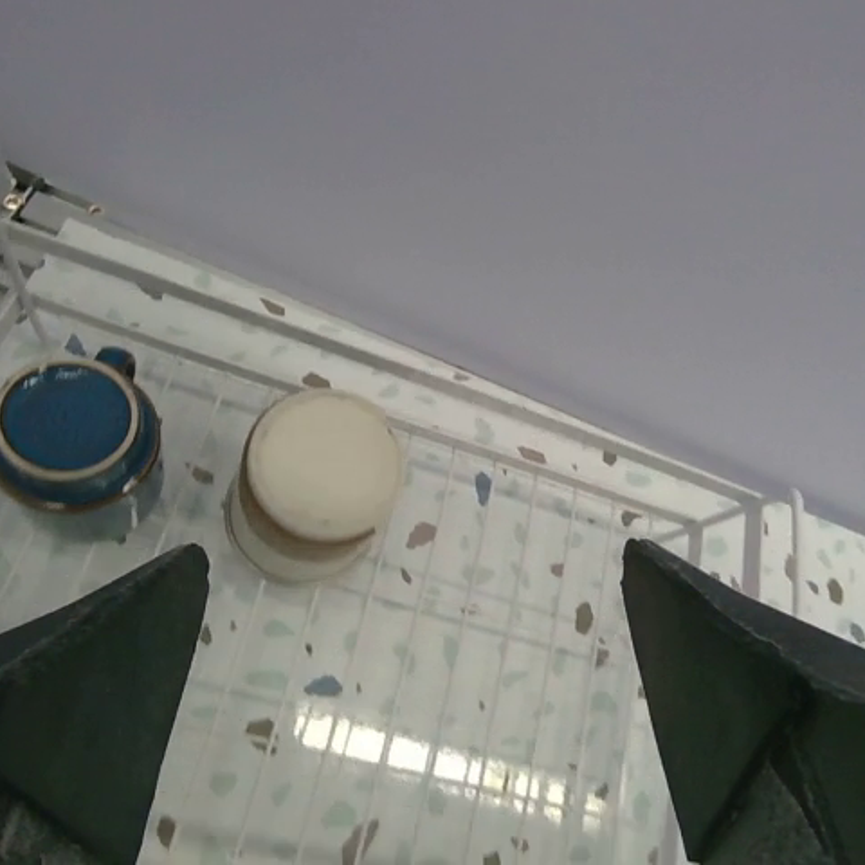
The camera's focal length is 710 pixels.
Figure out the distance from the fingertips to the rack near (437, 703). Answer in a sentence. Answer: The distance from the fingertips to the rack is 27.5 centimetres.
Where does the dark blue cup sit, left or right, with respect to the gripper? Answer in a sentence. Answer: In the photo, the dark blue cup is found to the left of the gripper.
Quick check: fingertips to the dark blue cup, along the approach axis, how far? Answer in a sentence. Answer: Measured along the approach axis, the fingertips are short of the dark blue cup by 9.2 centimetres.
